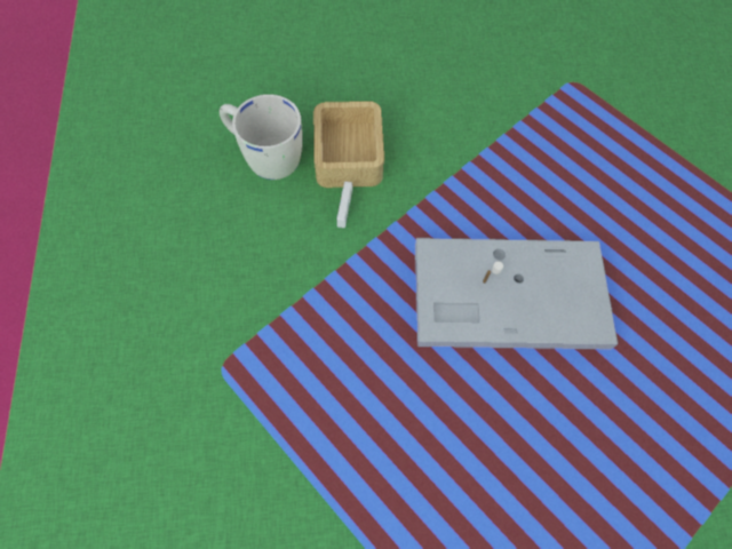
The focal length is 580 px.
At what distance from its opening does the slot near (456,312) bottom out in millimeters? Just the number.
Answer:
5
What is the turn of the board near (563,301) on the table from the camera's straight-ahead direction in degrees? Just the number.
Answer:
89
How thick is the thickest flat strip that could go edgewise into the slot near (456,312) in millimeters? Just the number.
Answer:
23
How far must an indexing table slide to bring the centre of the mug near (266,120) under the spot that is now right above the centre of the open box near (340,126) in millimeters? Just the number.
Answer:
93
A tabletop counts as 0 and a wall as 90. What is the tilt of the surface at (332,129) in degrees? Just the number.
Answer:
3
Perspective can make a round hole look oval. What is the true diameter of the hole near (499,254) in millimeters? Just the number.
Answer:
15
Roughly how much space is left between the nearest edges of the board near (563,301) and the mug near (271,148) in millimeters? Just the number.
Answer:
175
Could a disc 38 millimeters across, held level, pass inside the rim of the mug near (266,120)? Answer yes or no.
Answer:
Yes.
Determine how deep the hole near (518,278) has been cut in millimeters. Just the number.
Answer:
14
